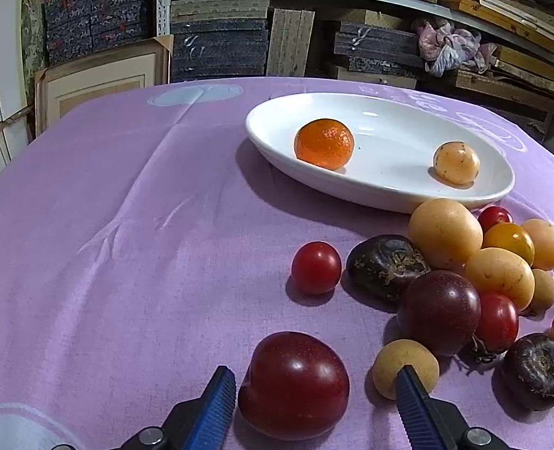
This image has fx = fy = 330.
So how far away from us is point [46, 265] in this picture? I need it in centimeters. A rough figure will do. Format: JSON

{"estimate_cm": 19}

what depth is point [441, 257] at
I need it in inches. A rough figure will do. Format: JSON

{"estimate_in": 7}

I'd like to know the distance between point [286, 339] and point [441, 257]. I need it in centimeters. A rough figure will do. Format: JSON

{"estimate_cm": 11}

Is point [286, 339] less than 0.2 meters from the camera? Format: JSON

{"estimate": true}

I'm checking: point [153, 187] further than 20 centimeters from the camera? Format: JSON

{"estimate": true}

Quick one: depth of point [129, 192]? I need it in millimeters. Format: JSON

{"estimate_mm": 260}

